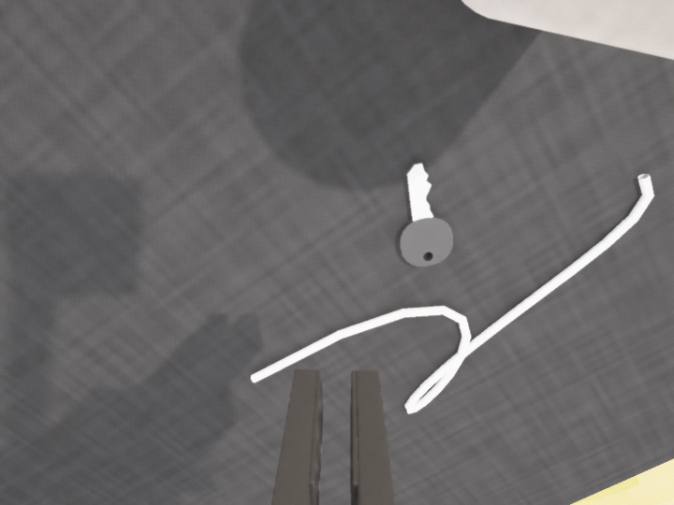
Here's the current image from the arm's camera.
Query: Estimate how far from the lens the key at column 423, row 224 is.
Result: Roughly 17.1 cm.
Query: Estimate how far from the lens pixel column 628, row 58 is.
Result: It's roughly 15.1 cm from the lens.
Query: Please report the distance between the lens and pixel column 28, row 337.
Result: I'd estimate 18.9 cm.
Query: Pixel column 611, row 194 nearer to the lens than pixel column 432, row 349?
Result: Yes.
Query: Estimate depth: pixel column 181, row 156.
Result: 15.8 cm, roughly.
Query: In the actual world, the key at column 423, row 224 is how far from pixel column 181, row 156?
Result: About 9.4 cm.
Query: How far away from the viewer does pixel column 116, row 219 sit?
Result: Looks like 16.7 cm.
